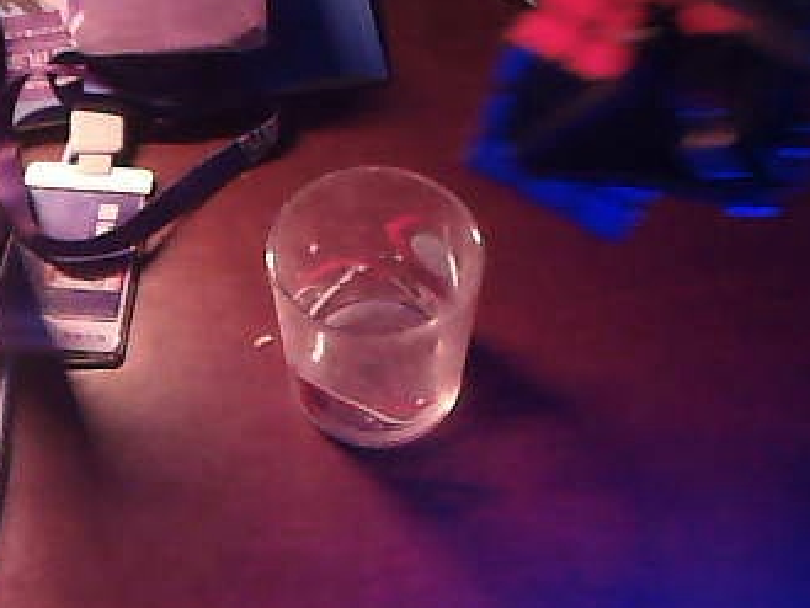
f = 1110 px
Measured from the camera, the cup at pixel (372, 249) is 46.1 cm away.
Width-wise, the cup at pixel (372, 249) comes in at 7.1 cm.
The length of the cup at pixel (372, 249) is about 11.5 cm.
